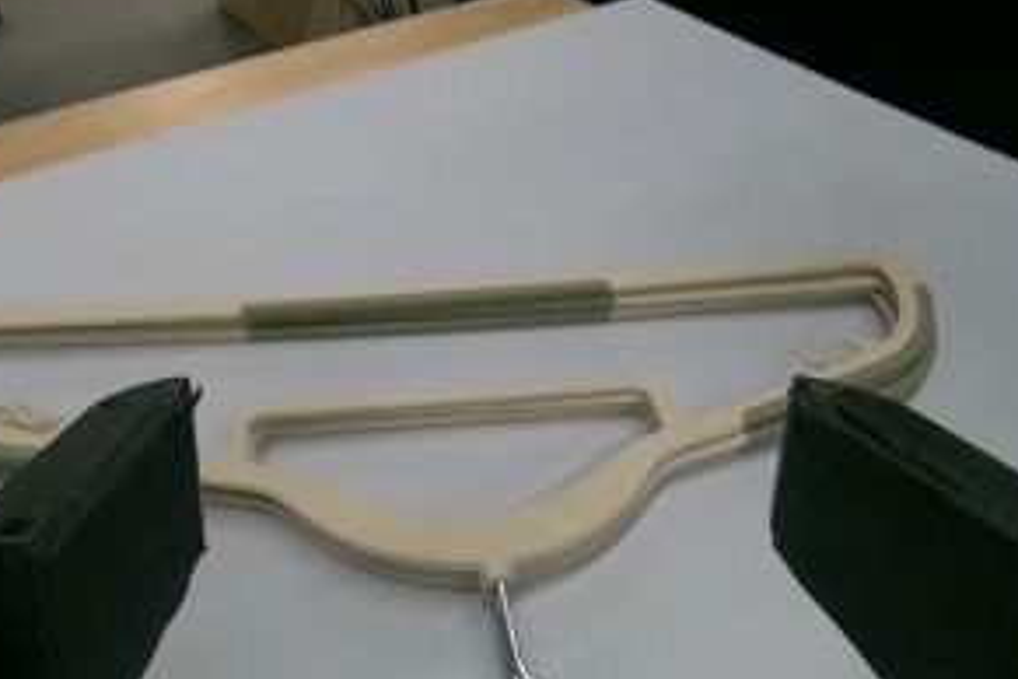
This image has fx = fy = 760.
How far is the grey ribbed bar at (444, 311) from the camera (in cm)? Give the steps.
Real span ≈ 15.2 cm
Edge pixels: (247, 324), (613, 300)
Apparent span = √((613 − 247)² + (324 − 300)²) = 367 px
Distance = focal length × real span / apparent span = 760 × 15.2 / 367 = 31.5 cm
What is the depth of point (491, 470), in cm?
26.5
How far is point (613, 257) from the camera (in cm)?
35.1
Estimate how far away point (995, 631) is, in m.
0.066
